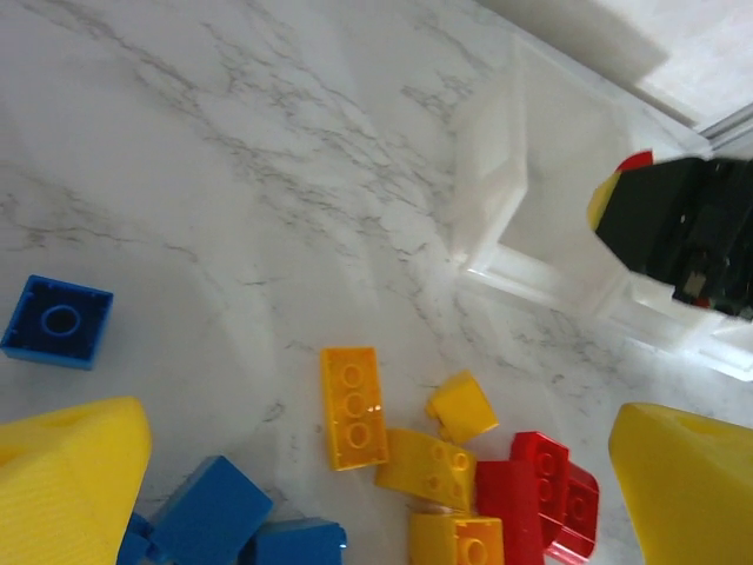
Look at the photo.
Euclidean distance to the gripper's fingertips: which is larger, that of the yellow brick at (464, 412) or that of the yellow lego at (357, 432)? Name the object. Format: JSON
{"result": "yellow brick"}
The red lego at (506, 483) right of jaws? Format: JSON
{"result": true}
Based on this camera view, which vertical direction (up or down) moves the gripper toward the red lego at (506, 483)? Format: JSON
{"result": "down"}
